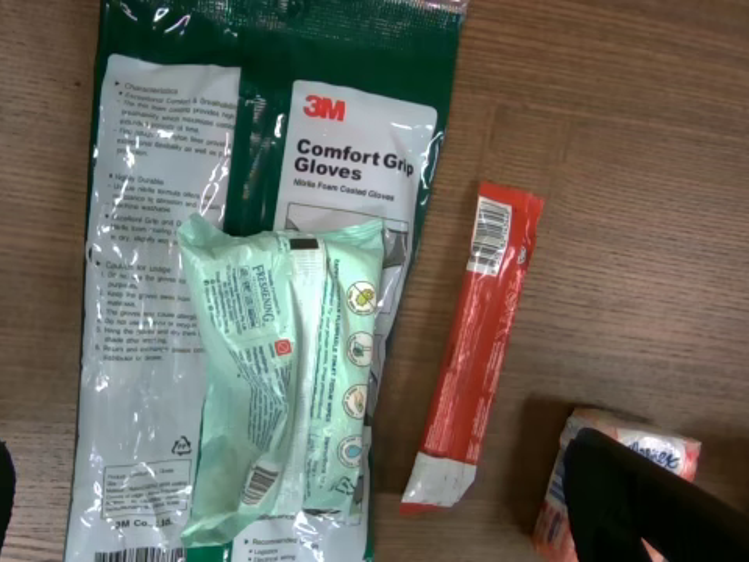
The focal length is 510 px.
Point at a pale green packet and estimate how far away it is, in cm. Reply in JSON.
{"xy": [273, 280], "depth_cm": 17.9}
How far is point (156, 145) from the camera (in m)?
0.19
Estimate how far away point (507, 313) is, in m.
0.22
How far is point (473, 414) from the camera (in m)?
0.22
